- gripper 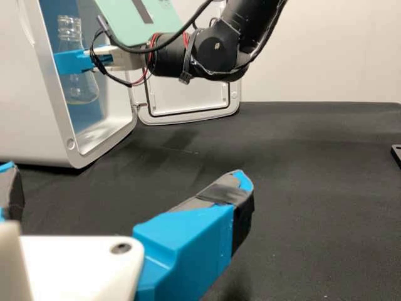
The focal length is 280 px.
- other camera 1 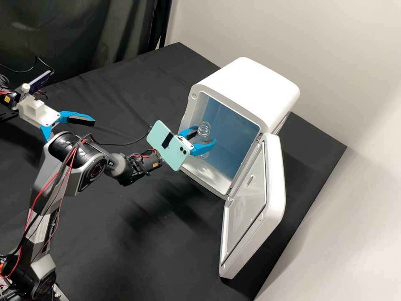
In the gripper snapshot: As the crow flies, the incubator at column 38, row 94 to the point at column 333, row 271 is 0.42m.
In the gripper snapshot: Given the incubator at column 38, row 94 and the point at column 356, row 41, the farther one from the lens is the point at column 356, row 41.
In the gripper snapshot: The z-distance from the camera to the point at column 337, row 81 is 0.71m.
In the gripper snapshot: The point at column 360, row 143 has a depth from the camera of 0.50m.
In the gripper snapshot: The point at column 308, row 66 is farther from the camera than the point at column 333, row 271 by 0.46m.
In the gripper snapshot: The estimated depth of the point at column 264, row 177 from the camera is 0.42m.
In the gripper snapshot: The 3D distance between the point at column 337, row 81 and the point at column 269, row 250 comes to 0.58m.
